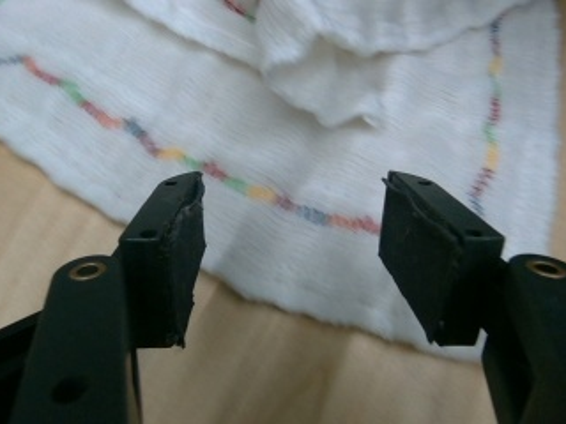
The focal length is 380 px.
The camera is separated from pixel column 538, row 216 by 13.9 centimetres.
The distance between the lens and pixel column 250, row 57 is 15.5 centimetres.
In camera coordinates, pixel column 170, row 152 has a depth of 13.6 centimetres.
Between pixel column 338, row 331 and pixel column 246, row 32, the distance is 12.5 centimetres.
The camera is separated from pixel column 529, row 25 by 18.6 centimetres.
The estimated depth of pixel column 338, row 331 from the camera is 11.5 centimetres.
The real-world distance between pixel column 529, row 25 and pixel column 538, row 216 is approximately 10.5 centimetres.
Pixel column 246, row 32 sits 16.1 centimetres from the camera.
